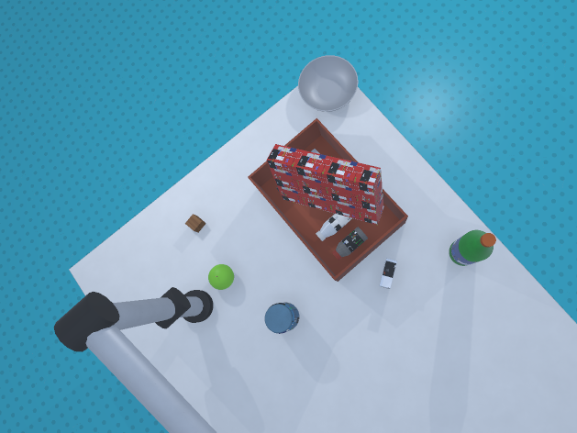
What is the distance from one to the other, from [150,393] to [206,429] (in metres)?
0.12

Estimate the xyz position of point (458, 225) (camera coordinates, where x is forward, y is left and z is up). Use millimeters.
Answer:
(1267, -488, -25)

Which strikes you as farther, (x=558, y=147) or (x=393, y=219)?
(x=558, y=147)

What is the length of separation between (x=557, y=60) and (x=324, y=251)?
1503 mm

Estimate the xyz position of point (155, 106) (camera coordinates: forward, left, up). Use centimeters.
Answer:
(227.7, 66.2, 54.8)

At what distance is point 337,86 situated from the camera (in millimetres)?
1404

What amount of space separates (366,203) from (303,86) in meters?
0.49

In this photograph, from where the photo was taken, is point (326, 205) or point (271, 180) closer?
point (326, 205)

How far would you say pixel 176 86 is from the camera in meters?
2.27

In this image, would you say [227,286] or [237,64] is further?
[237,64]

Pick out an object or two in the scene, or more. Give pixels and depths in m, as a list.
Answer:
- bottle (471, 248): 1.040 m
- box (388, 273): 1.221 m
- jar (282, 317): 1.208 m

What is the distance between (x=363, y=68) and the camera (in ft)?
6.92

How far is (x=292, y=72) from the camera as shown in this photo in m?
2.17

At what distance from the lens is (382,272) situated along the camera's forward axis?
4.015 feet

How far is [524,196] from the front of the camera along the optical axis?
1873mm

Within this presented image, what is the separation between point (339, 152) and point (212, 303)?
23.02 inches

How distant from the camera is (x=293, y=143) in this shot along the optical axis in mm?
1292

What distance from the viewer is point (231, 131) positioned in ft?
7.14
